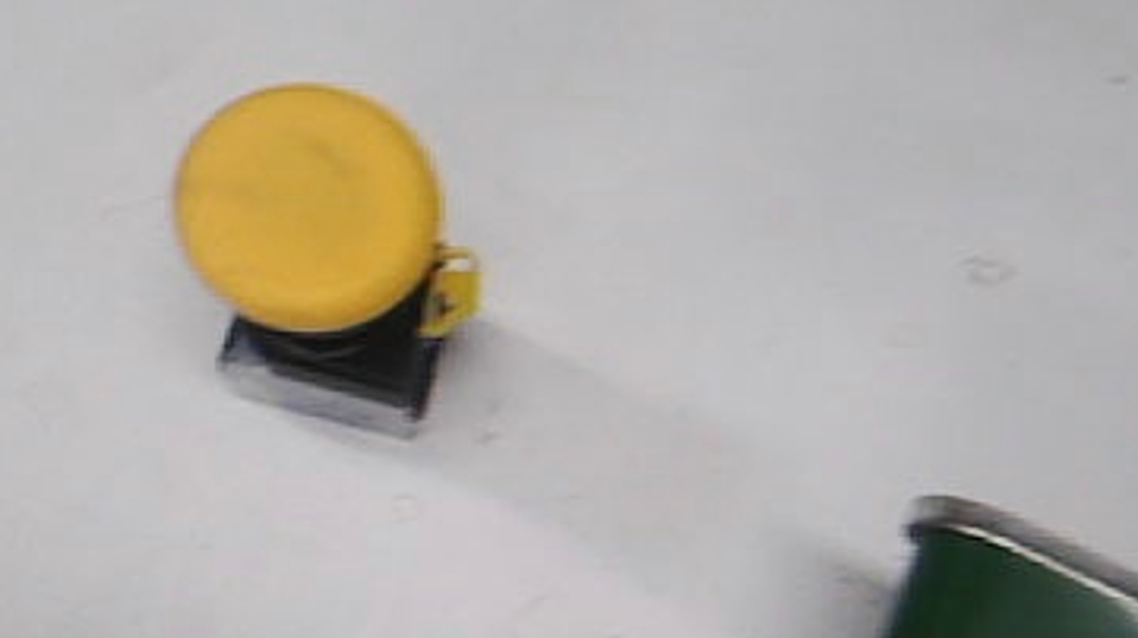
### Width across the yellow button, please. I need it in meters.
0.037

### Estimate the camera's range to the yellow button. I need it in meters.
0.224

